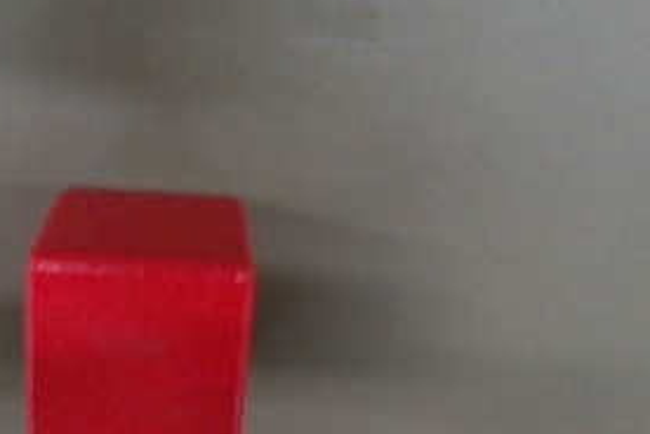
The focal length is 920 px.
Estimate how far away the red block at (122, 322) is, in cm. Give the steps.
True size ≈ 5.0 cm
Endpoints: (28, 318), (251, 329)
Size in pixels = √((251 - 28)² + (329 - 318)²) = 223 px
Distance from the camera = focal length · true size / size in pixels = 920 · 5.0 / 223 = 20.6 cm
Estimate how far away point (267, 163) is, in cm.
24.6
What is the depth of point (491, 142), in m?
0.246
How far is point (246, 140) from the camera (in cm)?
24.4
